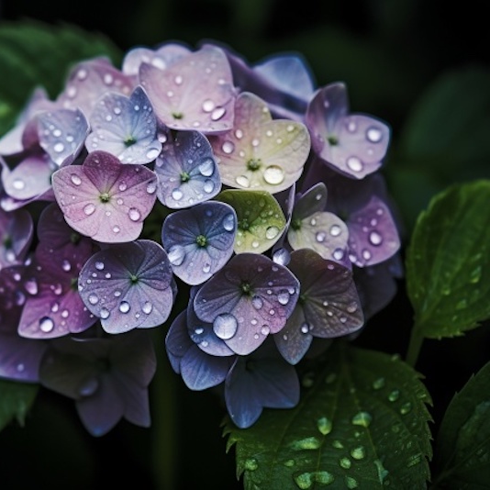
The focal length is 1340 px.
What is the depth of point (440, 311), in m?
0.423
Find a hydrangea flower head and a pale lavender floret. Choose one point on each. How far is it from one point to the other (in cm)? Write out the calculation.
Hydrangea flower head: pixel (178, 229), depth ~ 39.5 cm
Pale lavender floret: pixel (103, 378), depth ~ 42.7 cm
Gap in the image plane ~ 5.2 cm
Depth gap = 42.7 - 39.5 = 3.2 cm
Total distance = sqrt(gap in the image plane**2 + depth gap**2) = sqrt(5.2**2 + 3.2**2) = 6.1 cm
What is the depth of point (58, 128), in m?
0.423
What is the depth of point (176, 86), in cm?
42.6
